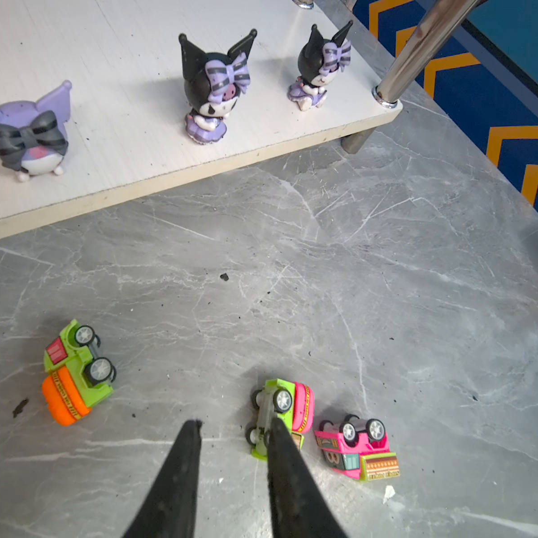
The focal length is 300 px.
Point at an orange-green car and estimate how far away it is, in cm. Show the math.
Pixel: (81, 374)
Edges: (53, 342), (94, 405)
Apparent size = √((94 - 53)² + (405 - 342)²) = 75 px
Real size ≈ 4.2 cm
Depth = focal length · real size / apparent size = 300 · 4.2 / 75 = 16.8 cm
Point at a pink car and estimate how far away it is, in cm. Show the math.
Pixel: (357, 451)
Edges: (325, 457), (387, 441)
Apparent size = √((387 - 325)² + (457 - 441)²) = 64 px
Real size ≈ 4.6 cm
Depth = focal length · real size / apparent size = 300 · 4.6 / 64 = 21.6 cm
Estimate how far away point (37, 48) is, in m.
0.215
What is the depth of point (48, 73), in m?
0.209
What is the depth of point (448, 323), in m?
0.308
